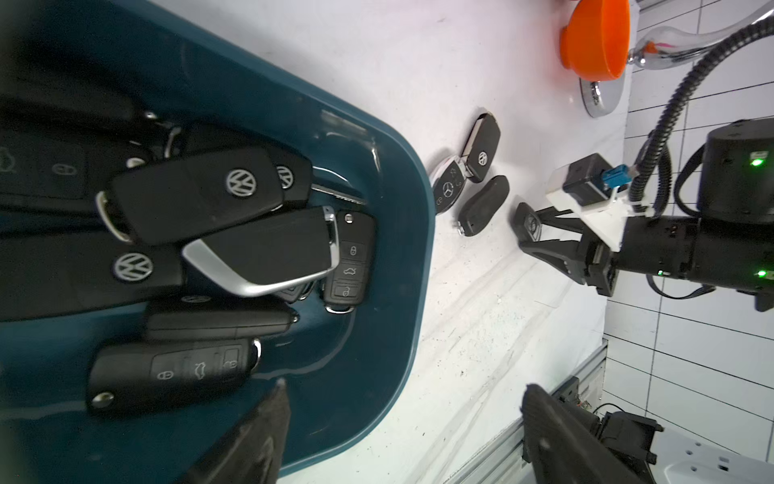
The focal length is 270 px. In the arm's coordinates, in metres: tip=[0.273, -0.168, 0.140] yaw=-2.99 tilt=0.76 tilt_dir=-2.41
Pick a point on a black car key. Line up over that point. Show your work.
Black car key: at (143, 377)
Spot straight below the gripper: (294, 309)
Offset right in the image ≈ -0.076 m
Offset up in the image ≈ -0.013 m
Image right, in the arm's axes = (cos(yaw), sin(yaw)) = (cos(-2.99), sin(-2.99)) = (-0.989, -0.151)
Image up, in the arm's axes = (-sin(yaw), cos(yaw)) = (0.151, -0.989)
Move = offset right × image right + offset up × image up = -0.076 × (-0.989, -0.151) + (-0.013) × (0.151, -0.989) = (0.073, 0.024) m
Target = tip + move = (0.273, -0.168) + (0.073, 0.024) = (0.346, -0.144) m
Length of the move = √(0.073² + 0.024²) = 0.077 m
Lined up to begin with (within 0.02 m)? 0.077 ≥ 0.02, so no
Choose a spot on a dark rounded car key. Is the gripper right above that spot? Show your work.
Dark rounded car key: at (181, 199)
Spot straight below the gripper: (294, 309)
Offset right in the image ≈ -0.058 m
Offset up in the image ≈ 0.066 m
Image right, in the arm's axes = (cos(yaw), sin(yaw)) = (cos(-2.99), sin(-2.99)) = (-0.989, -0.151)
Image up, in the arm's axes = (-sin(yaw), cos(yaw)) = (0.151, -0.989)
Move = offset right × image right + offset up × image up = -0.058 × (-0.989, -0.151) + 0.066 × (0.151, -0.989) = (0.067, -0.057) m
Target = tip + move = (0.273, -0.168) + (0.067, -0.057) = (0.340, -0.225) m
Length of the move = √(0.067² + (-0.057)²) = 0.088 m
Lined up (within 0.02 m)? 0.088 ≥ 0.02, so no
